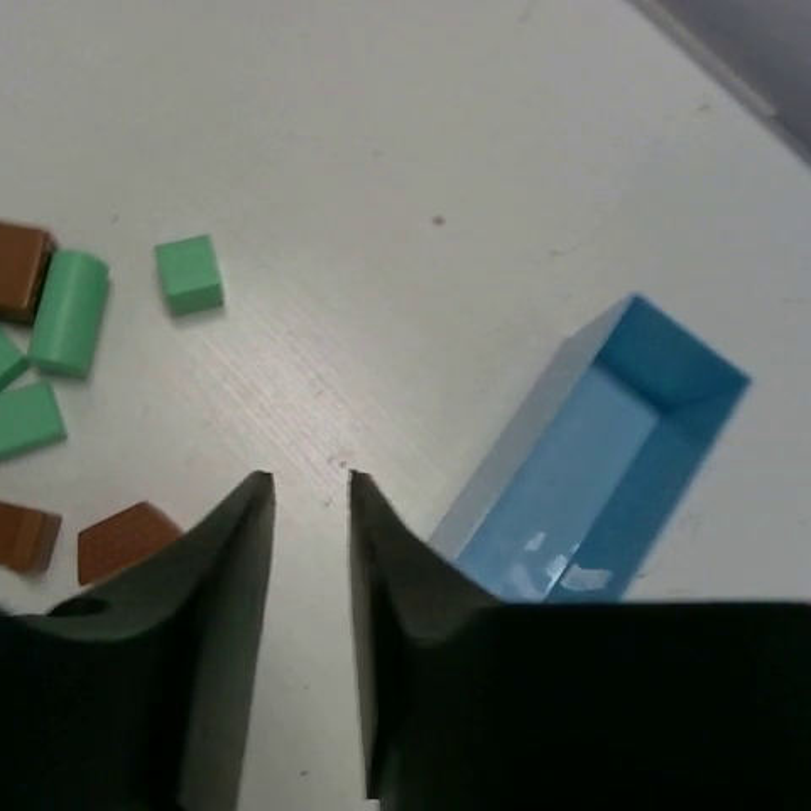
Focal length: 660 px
The distance from the camera to the small blue open-topped box at [592, 457] is 37.8 centimetres.
With respect to the fingers, the small blue open-topped box at [592, 457] is located on the right.
